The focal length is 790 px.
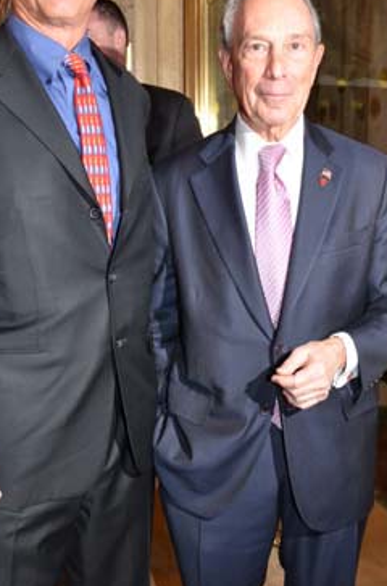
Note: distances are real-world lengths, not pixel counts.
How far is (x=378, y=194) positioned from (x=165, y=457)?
0.73 metres

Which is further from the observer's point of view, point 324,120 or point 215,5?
point 215,5

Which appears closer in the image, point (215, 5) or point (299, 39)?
point (299, 39)

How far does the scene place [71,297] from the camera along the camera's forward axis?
4.94 ft

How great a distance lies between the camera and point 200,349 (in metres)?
1.67

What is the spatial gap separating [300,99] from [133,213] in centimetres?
41

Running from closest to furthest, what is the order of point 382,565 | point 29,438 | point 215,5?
point 29,438 < point 382,565 < point 215,5

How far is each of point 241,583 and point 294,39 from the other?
1.19m

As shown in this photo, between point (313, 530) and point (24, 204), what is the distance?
3.04ft

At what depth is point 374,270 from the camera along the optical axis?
5.56 feet

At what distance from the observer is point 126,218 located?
5.18 feet

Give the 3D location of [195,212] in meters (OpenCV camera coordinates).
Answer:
(0.00, -0.17, 1.68)

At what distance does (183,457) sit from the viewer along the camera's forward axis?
1725 mm

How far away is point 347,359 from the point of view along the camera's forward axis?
158cm

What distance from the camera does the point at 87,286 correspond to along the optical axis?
5.00 feet

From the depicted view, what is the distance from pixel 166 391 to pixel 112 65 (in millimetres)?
727

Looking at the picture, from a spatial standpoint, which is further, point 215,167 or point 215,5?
point 215,5

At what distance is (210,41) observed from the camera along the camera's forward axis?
426 cm

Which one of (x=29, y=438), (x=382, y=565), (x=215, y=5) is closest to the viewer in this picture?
(x=29, y=438)

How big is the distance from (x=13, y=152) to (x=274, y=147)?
55cm

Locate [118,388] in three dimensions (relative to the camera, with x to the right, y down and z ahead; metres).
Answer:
(-0.16, 0.20, 1.63)

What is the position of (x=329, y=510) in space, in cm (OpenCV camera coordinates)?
(29, 47, 171)

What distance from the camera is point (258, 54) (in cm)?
158
